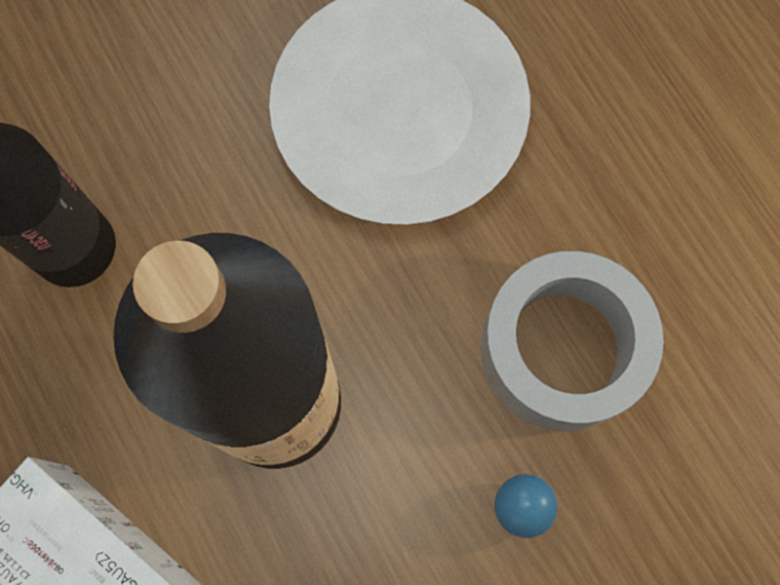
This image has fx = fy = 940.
1. How far is the bottle at column 229, row 348 from me, looking through this camera? In centimeters, please. No need to be exact.
36 cm.
2. How far is the point at column 307, row 415 from me, looking through this camera? In centimeters, please. No need to be exact.
48 cm.
3. How far is the plate at column 400, row 107 from me, looking through this camera? In centimeters, please. No need to be exact.
68 cm.
